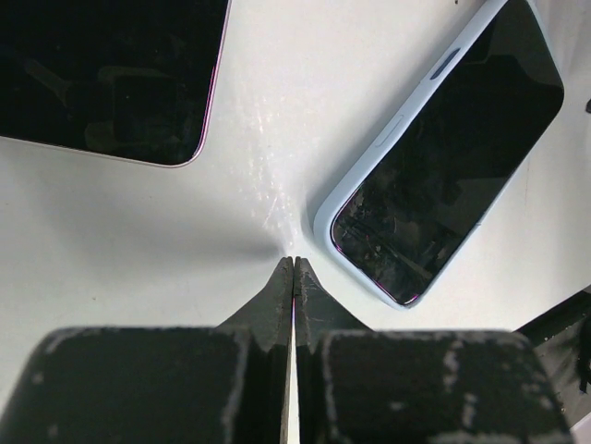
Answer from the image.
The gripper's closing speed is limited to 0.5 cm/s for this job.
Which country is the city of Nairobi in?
Nairobi is in Kenya.
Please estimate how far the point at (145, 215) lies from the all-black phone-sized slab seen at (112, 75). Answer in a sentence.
My estimate is 46 mm.
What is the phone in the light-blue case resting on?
A white surface
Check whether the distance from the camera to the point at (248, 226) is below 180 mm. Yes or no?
Yes
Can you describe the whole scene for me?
A dark two-fingered gripper points at a scuffed white surface with its fingertips together. Two devices with dark, glossy screens lie on the surface, one at the upper left and one in a pale blue case on the right. A dark object is partly visible at the lower right edge.
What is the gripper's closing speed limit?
0.5 cm/s
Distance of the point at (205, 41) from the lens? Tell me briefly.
118 mm.
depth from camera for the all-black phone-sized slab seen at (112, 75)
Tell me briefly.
109 mm or so.
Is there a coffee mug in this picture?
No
